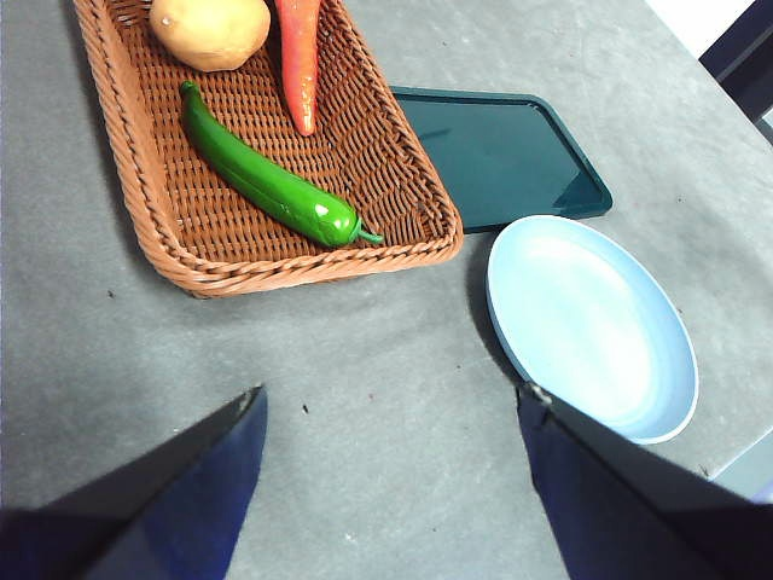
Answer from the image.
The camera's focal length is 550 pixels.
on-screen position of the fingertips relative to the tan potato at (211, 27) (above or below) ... below
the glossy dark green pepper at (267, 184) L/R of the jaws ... left
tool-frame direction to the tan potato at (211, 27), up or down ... up
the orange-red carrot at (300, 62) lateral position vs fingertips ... 7.1 cm to the left
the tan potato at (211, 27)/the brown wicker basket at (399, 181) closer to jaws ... the brown wicker basket
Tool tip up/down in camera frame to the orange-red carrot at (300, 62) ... up
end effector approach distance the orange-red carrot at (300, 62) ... 33.0 cm
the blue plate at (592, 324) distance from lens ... 45.7 cm
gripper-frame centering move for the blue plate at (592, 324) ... 16.3 cm to the right, then 11.5 cm down
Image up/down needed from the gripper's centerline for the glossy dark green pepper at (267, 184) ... up
